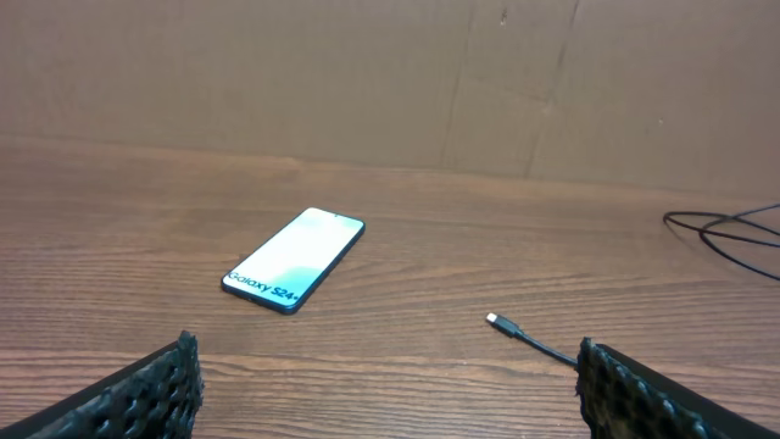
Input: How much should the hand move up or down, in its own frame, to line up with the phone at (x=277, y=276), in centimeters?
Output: You'd move 12.8 cm down.
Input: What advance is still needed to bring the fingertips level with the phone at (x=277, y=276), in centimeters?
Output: Approx. 22.5 cm.
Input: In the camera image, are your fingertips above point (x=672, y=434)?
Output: Yes.
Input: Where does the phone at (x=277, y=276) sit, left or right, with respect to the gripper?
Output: Pretty sure it's left.
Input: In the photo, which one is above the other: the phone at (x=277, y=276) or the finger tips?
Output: In the photo, the phone at (x=277, y=276) is above the finger tips.
